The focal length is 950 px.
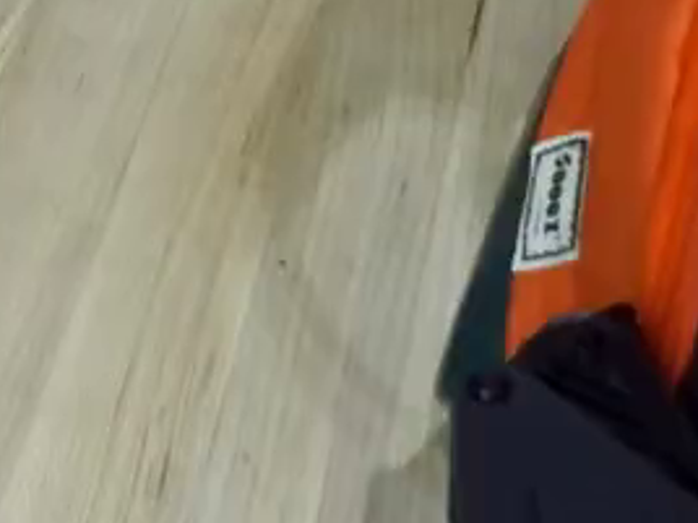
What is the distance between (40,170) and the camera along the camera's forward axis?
282 mm

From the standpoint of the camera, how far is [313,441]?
0.823 ft

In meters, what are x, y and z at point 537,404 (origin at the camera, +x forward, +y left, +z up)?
(0.133, -0.027, -0.020)

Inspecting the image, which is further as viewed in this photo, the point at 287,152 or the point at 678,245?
the point at 287,152

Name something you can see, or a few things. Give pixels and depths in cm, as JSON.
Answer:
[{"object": "small white label", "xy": [553, 201], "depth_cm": 23.1}]

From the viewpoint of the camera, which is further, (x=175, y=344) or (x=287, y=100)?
(x=287, y=100)

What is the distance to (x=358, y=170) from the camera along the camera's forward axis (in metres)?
0.286

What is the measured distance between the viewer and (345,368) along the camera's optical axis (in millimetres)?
260

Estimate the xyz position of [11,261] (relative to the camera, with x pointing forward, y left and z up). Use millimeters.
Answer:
(270, 92, 0)

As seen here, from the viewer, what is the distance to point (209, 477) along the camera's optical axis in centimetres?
24.6

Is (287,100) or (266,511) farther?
(287,100)

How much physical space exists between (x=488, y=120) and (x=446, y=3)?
0.047 meters

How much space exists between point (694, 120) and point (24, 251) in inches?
7.13

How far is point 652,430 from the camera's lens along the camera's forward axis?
0.135 meters

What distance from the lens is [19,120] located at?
0.289 metres

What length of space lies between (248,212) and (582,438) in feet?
0.551

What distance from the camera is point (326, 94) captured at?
0.297 meters

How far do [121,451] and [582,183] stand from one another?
0.441 ft
